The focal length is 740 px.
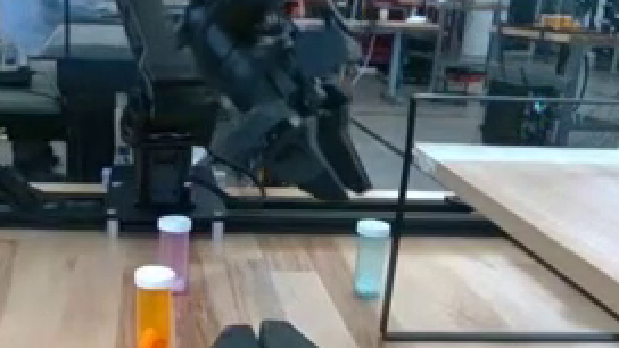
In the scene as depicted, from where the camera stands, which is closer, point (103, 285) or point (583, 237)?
point (583, 237)

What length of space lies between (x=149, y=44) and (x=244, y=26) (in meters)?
0.143

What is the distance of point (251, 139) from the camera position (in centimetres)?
57.1

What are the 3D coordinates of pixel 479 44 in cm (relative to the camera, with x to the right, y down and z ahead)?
(97.3, -75.7, 468.0)

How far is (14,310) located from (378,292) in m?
0.313

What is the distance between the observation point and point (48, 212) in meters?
0.766

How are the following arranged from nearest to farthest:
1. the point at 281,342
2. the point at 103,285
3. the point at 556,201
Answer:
the point at 281,342, the point at 556,201, the point at 103,285

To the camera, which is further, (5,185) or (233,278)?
(5,185)

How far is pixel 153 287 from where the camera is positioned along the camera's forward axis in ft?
1.594

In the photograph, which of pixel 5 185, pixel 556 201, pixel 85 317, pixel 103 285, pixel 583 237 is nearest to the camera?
pixel 583 237

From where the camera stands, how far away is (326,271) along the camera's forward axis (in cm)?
71.0

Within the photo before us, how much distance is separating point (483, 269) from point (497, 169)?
0.938ft

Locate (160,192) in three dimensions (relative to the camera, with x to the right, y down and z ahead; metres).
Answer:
(-0.160, 0.019, 0.777)

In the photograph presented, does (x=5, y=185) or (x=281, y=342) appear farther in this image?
(x=5, y=185)

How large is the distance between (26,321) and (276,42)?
0.973ft

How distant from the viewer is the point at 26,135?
3.905 ft

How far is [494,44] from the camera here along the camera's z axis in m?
4.575

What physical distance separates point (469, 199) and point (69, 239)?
44.9 cm

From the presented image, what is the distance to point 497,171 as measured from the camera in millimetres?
472

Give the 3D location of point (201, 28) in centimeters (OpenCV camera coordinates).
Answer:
(-9.2, -12.1, 62.2)

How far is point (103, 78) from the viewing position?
1183 millimetres

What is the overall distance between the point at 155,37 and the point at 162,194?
0.556ft

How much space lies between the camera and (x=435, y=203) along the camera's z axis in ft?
2.971
